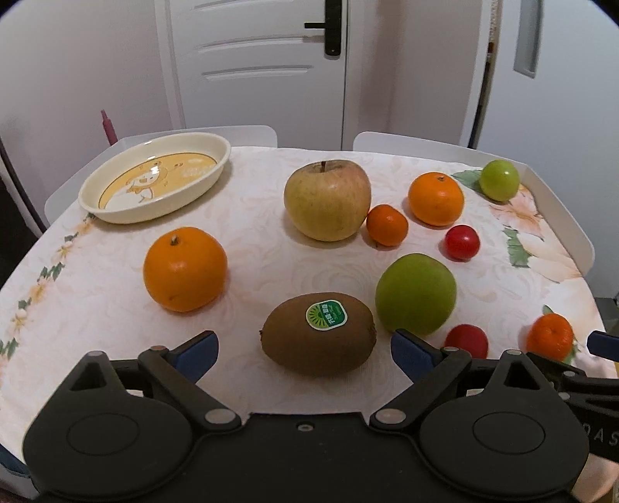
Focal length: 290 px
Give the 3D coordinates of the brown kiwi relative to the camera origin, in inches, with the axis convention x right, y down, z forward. (0.1, 1.4, 5.6)
